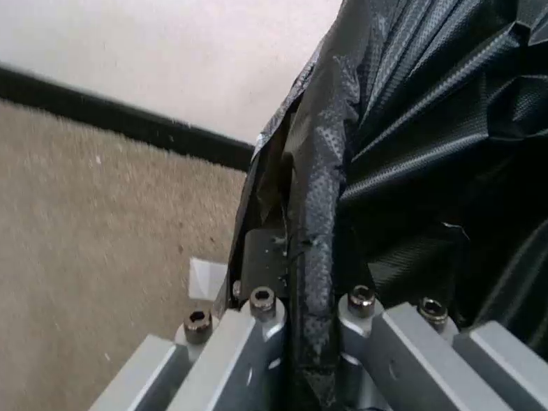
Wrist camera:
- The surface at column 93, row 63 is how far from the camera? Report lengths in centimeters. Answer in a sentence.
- Looking through the camera, the surface at column 93, row 63 is about 50 cm away.
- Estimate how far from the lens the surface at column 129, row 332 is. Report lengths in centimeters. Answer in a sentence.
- The surface at column 129, row 332 appears at a camera distance of 47 cm.
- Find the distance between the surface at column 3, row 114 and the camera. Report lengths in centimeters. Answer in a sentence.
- From where the picture was taken, the surface at column 3, row 114 is about 52 cm away.
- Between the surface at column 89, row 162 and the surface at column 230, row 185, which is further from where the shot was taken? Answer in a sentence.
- Checking the surface at column 230, row 185 against the surface at column 89, row 162, the farther from the camera turns out to be the surface at column 230, row 185.
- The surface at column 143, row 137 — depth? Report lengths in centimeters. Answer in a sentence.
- Measured from the camera, the surface at column 143, row 137 is 59 cm away.
